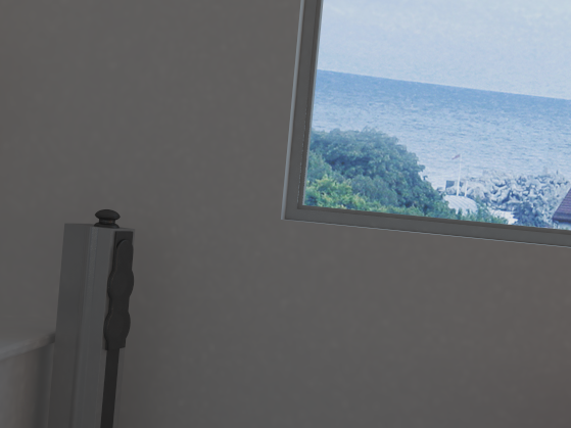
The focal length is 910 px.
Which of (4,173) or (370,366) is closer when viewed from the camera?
(370,366)

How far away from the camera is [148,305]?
4.04 m

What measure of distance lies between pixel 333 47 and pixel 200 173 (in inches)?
31.8

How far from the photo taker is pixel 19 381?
3.59m

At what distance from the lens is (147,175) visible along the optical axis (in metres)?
4.03

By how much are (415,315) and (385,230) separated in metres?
0.38

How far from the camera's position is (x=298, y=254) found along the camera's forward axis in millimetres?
3920

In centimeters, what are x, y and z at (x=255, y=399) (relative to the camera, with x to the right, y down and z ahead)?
(-13, 82, 396)

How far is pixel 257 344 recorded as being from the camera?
3.95 meters

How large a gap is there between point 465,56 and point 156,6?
1370 millimetres

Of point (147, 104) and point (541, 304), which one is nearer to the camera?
point (541, 304)

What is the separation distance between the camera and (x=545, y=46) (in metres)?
3.86

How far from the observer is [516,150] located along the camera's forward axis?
3.89 metres

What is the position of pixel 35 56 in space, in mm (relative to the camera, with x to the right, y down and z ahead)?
(-1137, -714, 4119)

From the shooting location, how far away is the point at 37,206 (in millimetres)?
4124

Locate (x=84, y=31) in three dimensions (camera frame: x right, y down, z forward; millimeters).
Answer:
(-905, -821, 4079)

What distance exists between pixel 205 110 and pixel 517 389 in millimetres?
1784

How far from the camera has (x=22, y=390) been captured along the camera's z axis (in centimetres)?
363

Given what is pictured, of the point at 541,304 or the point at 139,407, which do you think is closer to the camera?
the point at 541,304

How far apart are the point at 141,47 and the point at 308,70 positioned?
75cm

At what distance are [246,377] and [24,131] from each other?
1507mm
